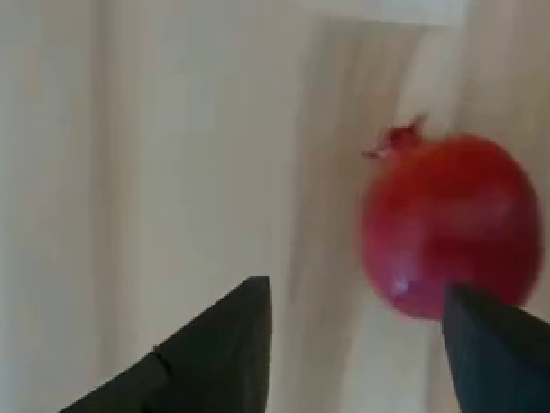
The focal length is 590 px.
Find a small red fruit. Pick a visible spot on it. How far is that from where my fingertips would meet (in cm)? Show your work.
Where the fingertips would meet: at (360, 304), depth ≈ 11.0 cm
Small red fruit: at (451, 215), depth ≈ 12.9 cm
Forward = object depth - fingertip depth = 12.9 - 11.0 = 1.9 cm
Right of the fingertips ≈ 2.2 cm
Down from the fingertips ≈ -1.6 cm
Total distance = √(forward² + right² + down²) = √(1.9² + 2.2² + (-1.6)²) = 3.3 cm
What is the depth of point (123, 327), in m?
0.177
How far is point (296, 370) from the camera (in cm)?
18.0
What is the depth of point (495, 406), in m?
0.084
